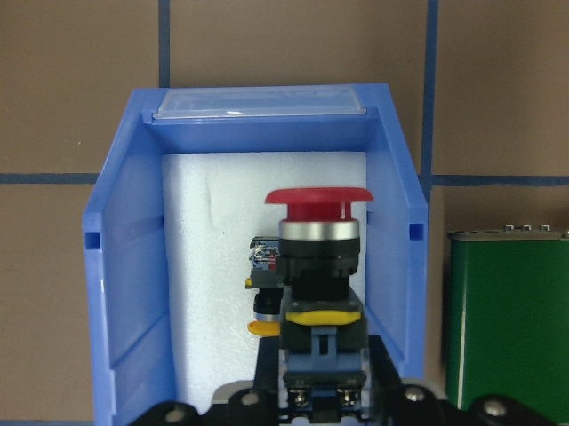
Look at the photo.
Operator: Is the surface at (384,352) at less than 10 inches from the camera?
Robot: Yes
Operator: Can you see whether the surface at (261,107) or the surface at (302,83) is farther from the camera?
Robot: The surface at (302,83)
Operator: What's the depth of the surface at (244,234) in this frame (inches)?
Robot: Approx. 14.0 inches
